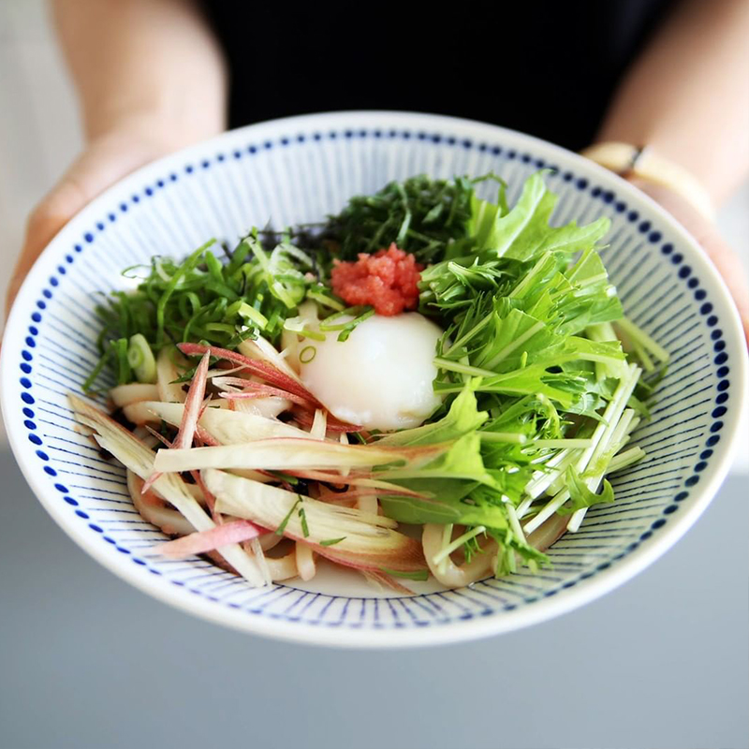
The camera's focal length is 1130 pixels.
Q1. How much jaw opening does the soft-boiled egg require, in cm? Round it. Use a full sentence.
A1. The real-world width of the soft-boiled egg is close to 4cm.

